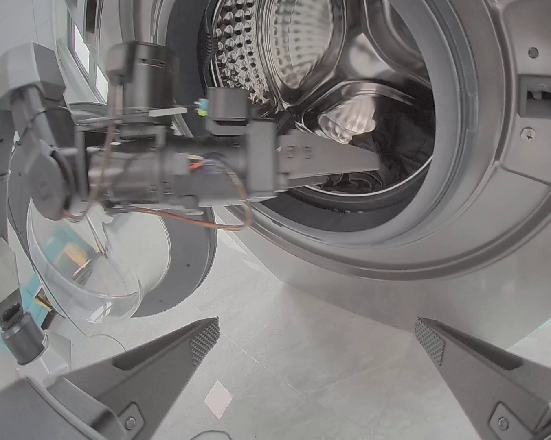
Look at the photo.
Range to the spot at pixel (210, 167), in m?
Around 0.140 m.

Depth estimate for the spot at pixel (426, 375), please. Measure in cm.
The camera is 28.8 cm from the spot at pixel (426, 375).

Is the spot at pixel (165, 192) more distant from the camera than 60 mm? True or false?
true

